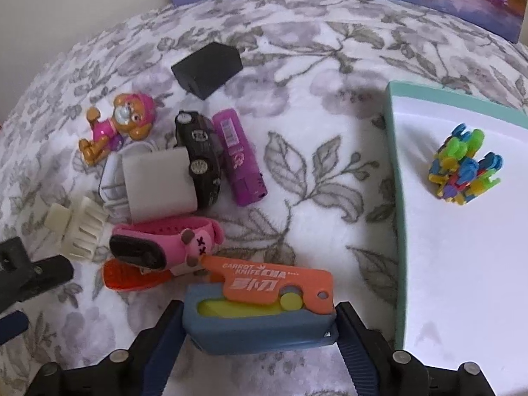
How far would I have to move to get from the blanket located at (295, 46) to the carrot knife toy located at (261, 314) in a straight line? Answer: About 24.1 centimeters, straight-line.
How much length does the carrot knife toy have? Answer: close to 6.4 centimeters
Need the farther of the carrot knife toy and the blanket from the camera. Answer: The farther one is the blanket.
